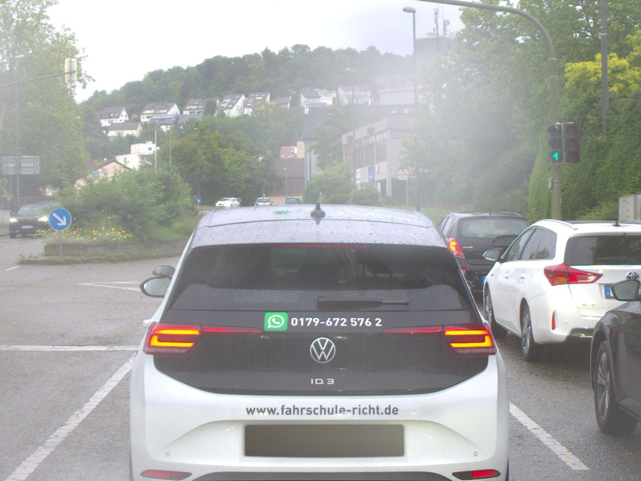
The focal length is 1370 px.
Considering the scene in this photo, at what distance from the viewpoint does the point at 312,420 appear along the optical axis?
5816 mm

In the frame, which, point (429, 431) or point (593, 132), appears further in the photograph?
point (593, 132)

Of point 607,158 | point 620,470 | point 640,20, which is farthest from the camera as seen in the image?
point 640,20

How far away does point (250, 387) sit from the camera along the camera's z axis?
19.2ft

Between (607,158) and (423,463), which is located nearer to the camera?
(423,463)

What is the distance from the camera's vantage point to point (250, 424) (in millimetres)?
5812

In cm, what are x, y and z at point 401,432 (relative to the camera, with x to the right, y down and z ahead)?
(34, 81, 581)

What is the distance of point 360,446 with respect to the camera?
5.85 meters

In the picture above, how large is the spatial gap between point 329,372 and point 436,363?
1.60ft

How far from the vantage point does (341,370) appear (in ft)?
19.3

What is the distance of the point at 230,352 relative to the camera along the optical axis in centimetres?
584

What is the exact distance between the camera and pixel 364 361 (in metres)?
5.90

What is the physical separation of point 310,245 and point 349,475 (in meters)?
0.98

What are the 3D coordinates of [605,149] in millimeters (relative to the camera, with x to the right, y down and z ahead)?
(6681, -2105, 32169)

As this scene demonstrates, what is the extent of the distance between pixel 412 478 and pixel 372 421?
0.29 metres

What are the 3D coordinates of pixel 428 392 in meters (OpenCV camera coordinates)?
(0.47, 0.65, 5.94)

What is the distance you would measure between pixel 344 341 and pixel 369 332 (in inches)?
4.5

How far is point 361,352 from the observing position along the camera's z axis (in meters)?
5.87

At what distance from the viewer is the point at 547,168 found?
118ft

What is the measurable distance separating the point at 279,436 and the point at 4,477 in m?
2.73

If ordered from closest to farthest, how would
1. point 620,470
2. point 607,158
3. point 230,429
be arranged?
1. point 230,429
2. point 620,470
3. point 607,158

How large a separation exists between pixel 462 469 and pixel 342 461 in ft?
1.69

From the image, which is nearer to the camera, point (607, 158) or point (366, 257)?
point (366, 257)
